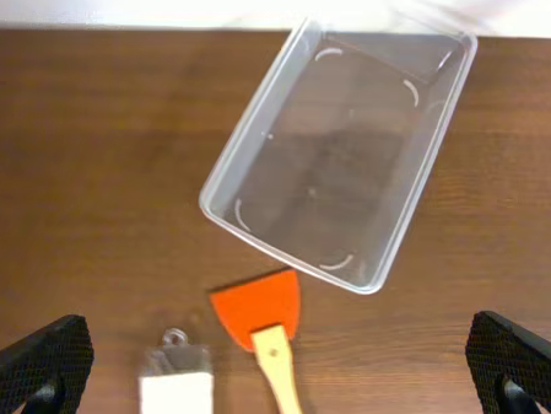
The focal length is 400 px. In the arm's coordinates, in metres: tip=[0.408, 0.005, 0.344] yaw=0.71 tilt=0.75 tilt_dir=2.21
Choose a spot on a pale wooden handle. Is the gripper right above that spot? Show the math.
Pale wooden handle: pixel (271, 344)
Going straight down, the gripper lands at: (260, 319)
Error right in the picture ≈ 0.013 m
Error up in the picture ≈ -0.025 m
Picture right, in the arm's axes = (cos(yaw), sin(yaw)) = (cos(0.71), sin(0.71)) = (0.758, 0.652)
Picture up, in the arm's axes = (-sin(yaw), cos(yaw)) = (-0.652, 0.758)
Move = error right × picture right + error up × picture up = 0.013 × (0.758, 0.652) + (-0.025) × (-0.652, 0.758) = (0.026, -0.010) m
Target = tip + move = (0.408, 0.005) + (0.026, -0.010) = (0.434, -0.005) m
Distance to move = √(0.026² + (-0.010)²) = 0.028 m
Lined up (within 0.02 m)? 0.028 ≥ 0.02, so no
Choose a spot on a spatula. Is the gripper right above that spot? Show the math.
Spatula: pixel (258, 305)
Going straight down, the gripper lands at: (260, 319)
Error right in the picture ≈ -0.003 m
Error up in the picture ≈ 0.015 m
Picture right, in the arm's axes = (cos(yaw), sin(yaw)) = (cos(0.71), sin(0.71)) = (0.758, 0.652)
Picture up, in the arm's axes = (-sin(yaw), cos(yaw)) = (-0.652, 0.758)
Move = error right × picture right + error up × picture up = -0.003 × (0.758, 0.652) + 0.015 × (-0.652, 0.758) = (-0.012, 0.009) m
Target = tip + move = (0.408, 0.005) + (-0.012, 0.009) = (0.396, 0.014) m
Distance to move = √((-0.012)² + 0.009²) = 0.015 m
Lined up (within 0.02 m)? 0.015 < 0.02, so yes
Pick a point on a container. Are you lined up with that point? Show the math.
Container: pixel (312, 191)
Going straight down, the gripper lands at: (260, 319)
Error right in the picture ≈ 0.059 m
Error up in the picture ≈ 0.148 m
Picture right, in the arm's axes = (cos(yaw), sin(yaw)) = (cos(0.71), sin(0.71)) = (0.758, 0.652)
Picture up, in the arm's axes = (-sin(yaw), cos(yaw)) = (-0.652, 0.758)
Move = error right × picture right + error up × picture up = 0.059 × (0.758, 0.652) + 0.148 × (-0.652, 0.758) = (-0.052, 0.151) m
Target = tip + move = (0.408, 0.005) + (-0.052, 0.151) = (0.356, 0.156) m
Distance to move = √((-0.052)² + 0.151²) = 0.160 m
Lined up (within 0.02 m)? 0.160 ≥ 0.02, so no
